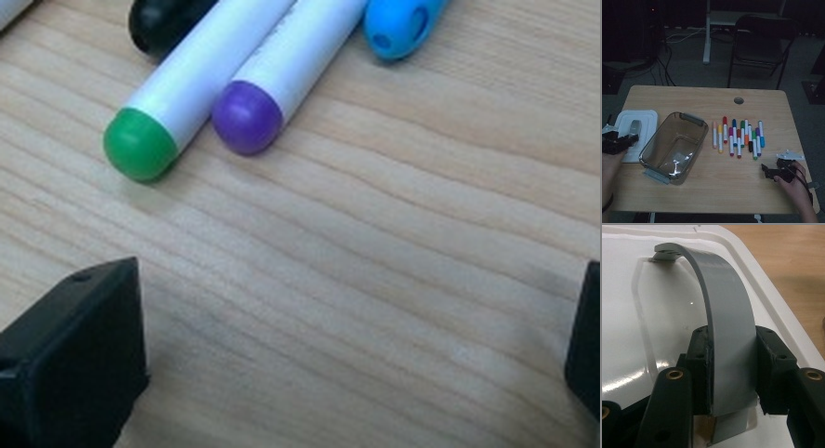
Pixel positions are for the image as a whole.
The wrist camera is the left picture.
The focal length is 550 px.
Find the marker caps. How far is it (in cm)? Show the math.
Location: (197, 79)
Opposite edges: (184, 40), (230, 79)
Span in pixels = √((230 - 184)² + (79 - 40)²) = 60 px
Real span ≈ 1.4 cm
Distance from the camera = focal length · real span / span in pixels = 550 · 1.4 / 60 = 12.8 cm
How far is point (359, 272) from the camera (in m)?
0.11
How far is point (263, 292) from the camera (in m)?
0.11
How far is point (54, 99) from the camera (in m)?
0.14
